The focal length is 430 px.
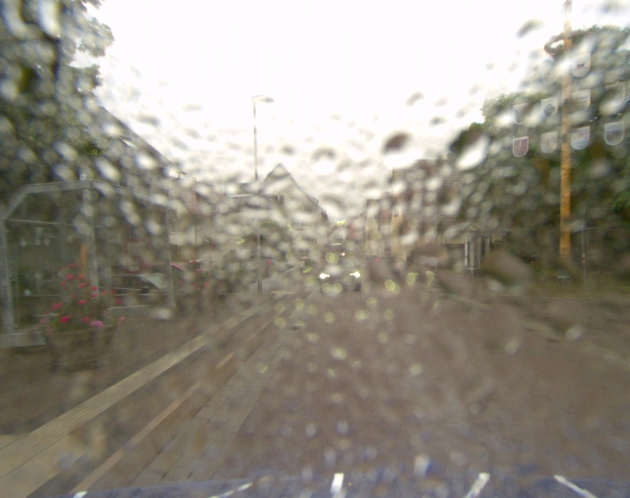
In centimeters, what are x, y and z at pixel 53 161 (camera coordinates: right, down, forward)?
(-504, -168, 876)

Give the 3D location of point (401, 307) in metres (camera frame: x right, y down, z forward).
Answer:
(2.60, 1.70, 12.42)

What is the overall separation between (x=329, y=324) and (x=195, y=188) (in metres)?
45.2

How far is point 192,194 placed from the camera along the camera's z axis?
50.2 meters

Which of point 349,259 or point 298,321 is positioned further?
point 349,259

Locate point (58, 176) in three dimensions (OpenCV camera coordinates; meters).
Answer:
(-5.50, -1.57, 9.73)

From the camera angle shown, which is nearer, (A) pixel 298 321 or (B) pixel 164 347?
(B) pixel 164 347

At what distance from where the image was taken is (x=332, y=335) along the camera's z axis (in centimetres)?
836

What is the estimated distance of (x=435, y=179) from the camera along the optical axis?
129 feet

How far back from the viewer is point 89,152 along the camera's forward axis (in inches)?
420

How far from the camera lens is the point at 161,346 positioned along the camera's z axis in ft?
23.0

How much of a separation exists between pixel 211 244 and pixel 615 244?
3756 cm

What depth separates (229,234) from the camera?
4044 cm

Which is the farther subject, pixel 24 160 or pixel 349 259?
pixel 349 259

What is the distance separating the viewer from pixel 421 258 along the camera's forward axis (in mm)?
35088

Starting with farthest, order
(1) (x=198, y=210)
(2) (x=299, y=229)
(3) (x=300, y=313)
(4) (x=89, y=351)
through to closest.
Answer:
(1) (x=198, y=210), (2) (x=299, y=229), (3) (x=300, y=313), (4) (x=89, y=351)

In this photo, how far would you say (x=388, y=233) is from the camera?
178 feet

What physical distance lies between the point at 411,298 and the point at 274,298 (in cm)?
462

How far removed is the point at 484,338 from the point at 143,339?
20.3ft

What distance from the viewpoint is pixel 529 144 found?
17408 millimetres

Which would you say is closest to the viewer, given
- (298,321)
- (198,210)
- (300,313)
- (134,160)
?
(298,321)

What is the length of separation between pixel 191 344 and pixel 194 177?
49.8 meters

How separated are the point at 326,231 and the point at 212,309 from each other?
124 feet
